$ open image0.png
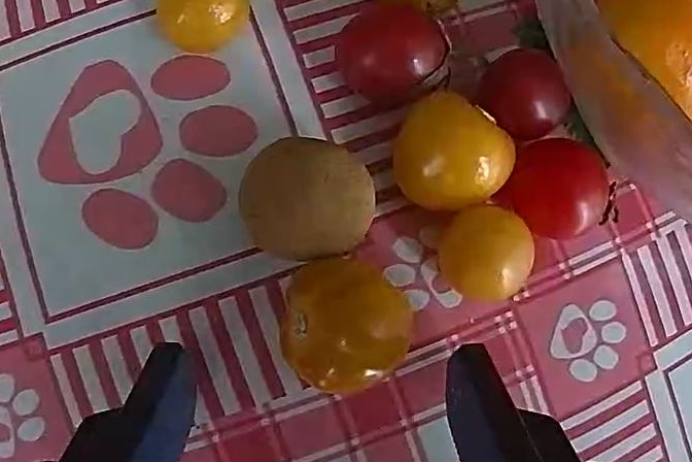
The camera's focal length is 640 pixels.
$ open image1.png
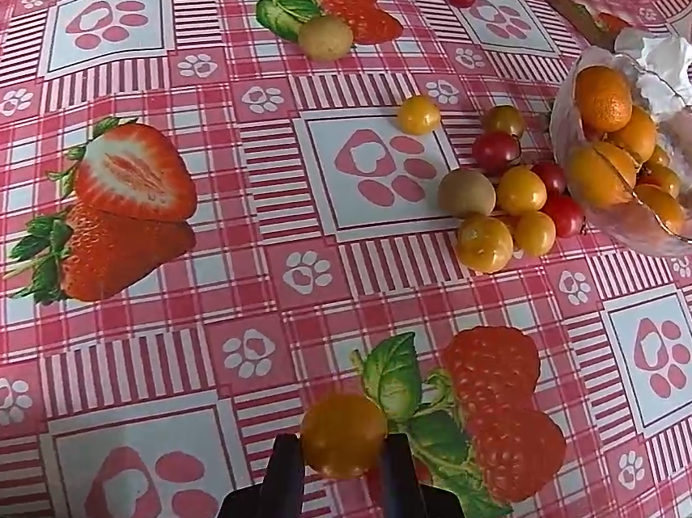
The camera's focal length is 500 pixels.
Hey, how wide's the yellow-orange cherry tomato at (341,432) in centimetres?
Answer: 2.0 centimetres
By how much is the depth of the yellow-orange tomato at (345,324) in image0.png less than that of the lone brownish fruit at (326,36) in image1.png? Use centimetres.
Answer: 11.0 centimetres
